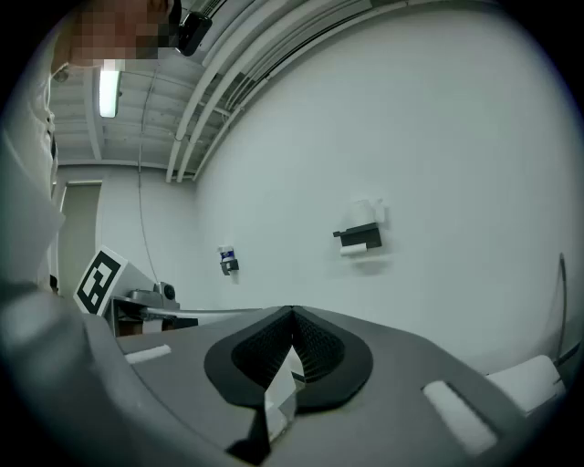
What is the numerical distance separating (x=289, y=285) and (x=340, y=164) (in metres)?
0.726

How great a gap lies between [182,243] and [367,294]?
87.80 inches

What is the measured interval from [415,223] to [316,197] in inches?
17.97

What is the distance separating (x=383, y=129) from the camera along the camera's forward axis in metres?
0.445

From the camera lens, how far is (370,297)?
21.31 inches

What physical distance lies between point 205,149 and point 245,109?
2.977ft

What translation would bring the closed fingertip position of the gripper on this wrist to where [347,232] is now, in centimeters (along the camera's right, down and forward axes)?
(21.2, -6.3, 40.7)

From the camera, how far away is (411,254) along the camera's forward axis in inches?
17.29

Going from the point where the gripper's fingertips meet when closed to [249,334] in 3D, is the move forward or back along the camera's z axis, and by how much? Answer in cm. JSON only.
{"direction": "back", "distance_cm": 4.2}

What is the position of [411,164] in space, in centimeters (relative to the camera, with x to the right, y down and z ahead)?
(45.5, -27.3, 40.7)

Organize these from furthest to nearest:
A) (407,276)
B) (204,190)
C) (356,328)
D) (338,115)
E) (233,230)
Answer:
(204,190)
(233,230)
(338,115)
(407,276)
(356,328)

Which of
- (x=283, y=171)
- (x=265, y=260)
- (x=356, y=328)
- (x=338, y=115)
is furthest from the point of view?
(x=265, y=260)

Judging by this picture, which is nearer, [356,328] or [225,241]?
[356,328]

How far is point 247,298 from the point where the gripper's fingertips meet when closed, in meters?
1.208

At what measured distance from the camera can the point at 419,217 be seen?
41.3 cm

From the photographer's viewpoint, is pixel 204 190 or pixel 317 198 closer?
pixel 317 198

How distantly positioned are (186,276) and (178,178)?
146.6 centimetres

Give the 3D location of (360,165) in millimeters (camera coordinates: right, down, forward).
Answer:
(292, -303, 533)

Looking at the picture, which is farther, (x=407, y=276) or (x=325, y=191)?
(x=325, y=191)

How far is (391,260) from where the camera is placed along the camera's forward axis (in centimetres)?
48.9

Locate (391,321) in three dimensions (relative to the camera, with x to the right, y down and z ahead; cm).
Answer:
(43.4, 38.6, 47.7)

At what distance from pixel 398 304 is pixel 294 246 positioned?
0.585 metres

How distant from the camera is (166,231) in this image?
5.049ft

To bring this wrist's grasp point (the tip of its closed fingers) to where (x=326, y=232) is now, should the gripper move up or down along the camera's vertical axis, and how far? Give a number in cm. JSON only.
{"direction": "up", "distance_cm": 6.6}

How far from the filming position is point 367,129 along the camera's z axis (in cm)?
48.7

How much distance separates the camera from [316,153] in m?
0.659

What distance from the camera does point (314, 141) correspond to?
0.658 m
